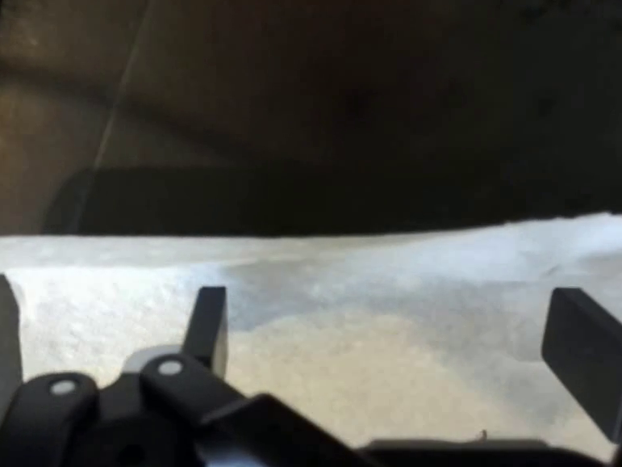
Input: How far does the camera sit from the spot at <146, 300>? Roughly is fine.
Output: around 16 cm
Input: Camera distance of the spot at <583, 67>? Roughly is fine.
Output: around 15 cm
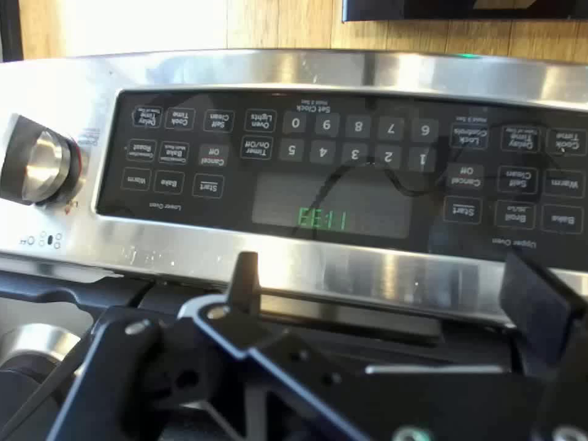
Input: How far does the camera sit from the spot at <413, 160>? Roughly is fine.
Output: around 25 cm
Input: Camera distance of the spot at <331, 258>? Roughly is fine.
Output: around 25 cm
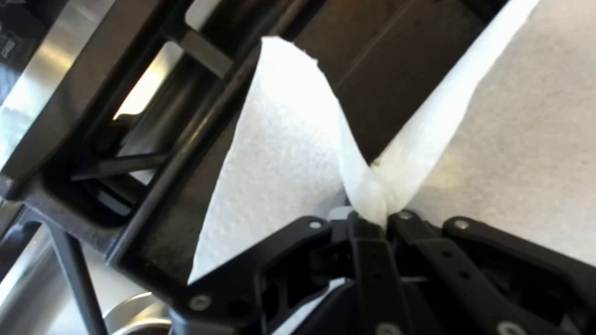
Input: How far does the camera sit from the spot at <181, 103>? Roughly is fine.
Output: around 23 cm
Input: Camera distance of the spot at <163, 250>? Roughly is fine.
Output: around 18 cm
